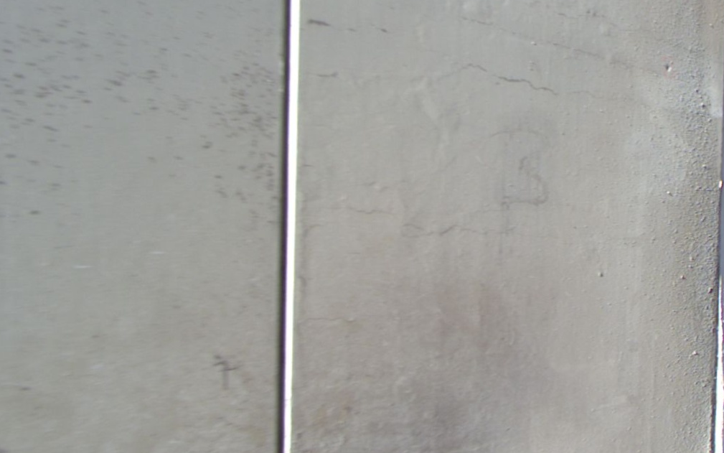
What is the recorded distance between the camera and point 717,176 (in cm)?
285

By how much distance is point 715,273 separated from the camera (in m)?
2.84

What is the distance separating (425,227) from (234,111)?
0.63 meters

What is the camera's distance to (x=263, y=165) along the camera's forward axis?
70.4 inches

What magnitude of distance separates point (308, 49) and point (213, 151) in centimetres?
38

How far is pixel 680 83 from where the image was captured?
107 inches

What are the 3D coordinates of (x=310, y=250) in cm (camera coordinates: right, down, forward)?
(-13, 6, 191)

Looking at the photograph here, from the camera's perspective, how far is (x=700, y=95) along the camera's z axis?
2.78 meters

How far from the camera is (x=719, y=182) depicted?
286cm

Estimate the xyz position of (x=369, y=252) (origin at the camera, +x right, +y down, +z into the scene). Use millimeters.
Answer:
(25, 69, 2009)

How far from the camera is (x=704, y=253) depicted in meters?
2.81

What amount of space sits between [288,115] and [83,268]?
1.83 feet

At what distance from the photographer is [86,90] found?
164cm

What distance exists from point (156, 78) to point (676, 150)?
1.97m

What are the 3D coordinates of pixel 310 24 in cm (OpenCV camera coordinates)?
(-12, -47, 180)

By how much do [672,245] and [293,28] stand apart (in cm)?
170

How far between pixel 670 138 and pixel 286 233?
1.68 metres

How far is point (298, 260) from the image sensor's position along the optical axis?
6.20 feet
